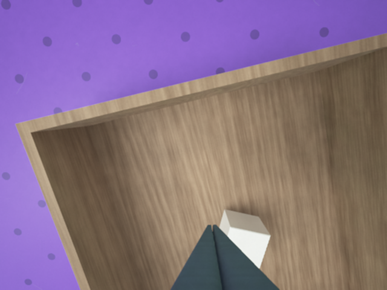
How far are the block at column 246, row 234 and the bin at column 228, row 160 from each other, in mm? Around 63 mm.
If I'm looking through this camera, how far away is the bin at column 228, row 160, in mm? The depth is 170 mm.
farther from camera: the block at column 246, row 234 or the surface at column 5, row 206? It's the surface at column 5, row 206.
For the surface at column 164, row 23 and the surface at column 189, row 213, which is farther from the camera? The surface at column 189, row 213, I'd say.
How far back from the lens is the surface at column 299, row 280, in mm? About 191 mm from the camera.
Would the surface at column 103, row 45 be more than 100 mm from the camera in this shot? Write 1 for yes and 0 for no. 1
